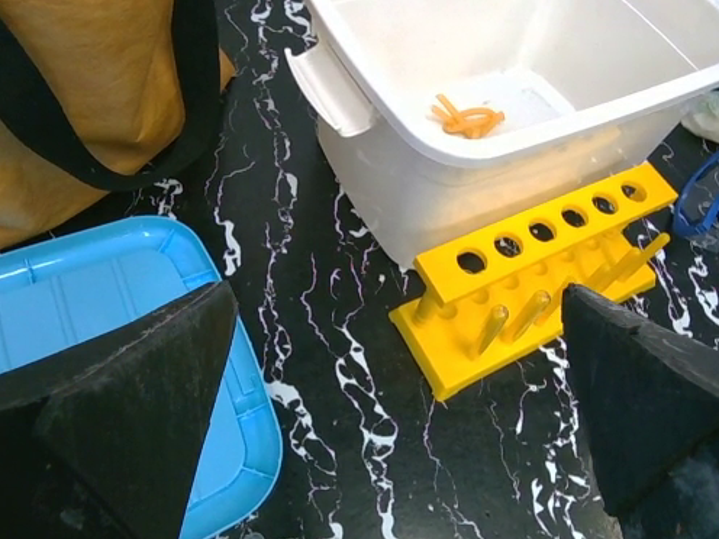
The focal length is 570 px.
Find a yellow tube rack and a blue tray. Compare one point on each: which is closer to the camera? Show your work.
Yellow tube rack: pixel (463, 326), depth ≈ 44.0 cm
Blue tray: pixel (15, 307), depth ≈ 39.5 cm
Comparison: 39.5 < 44.0
Answer: blue tray
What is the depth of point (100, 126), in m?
0.376
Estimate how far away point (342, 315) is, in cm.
44.5
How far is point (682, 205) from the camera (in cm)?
57.2
